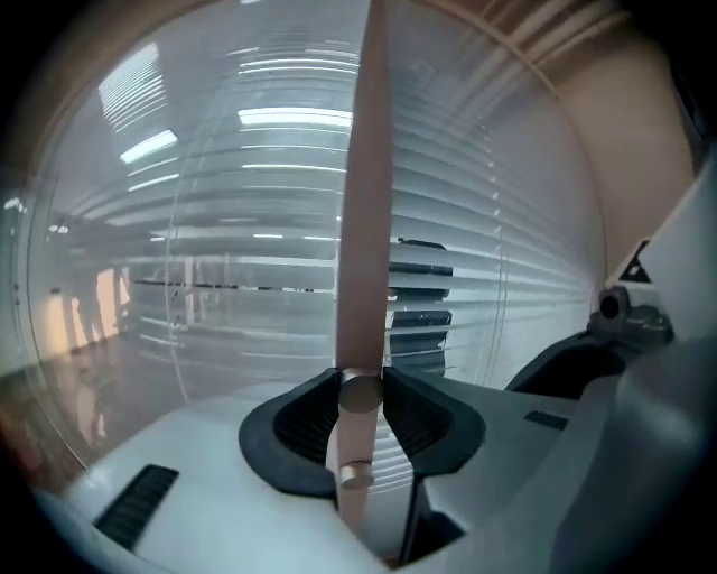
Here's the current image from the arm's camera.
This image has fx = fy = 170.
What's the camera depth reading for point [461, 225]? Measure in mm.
~148 millimeters
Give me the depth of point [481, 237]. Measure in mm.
~154 millimeters
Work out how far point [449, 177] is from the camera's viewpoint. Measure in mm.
~143 millimeters
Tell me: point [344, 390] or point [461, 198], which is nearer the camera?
Point [344, 390]
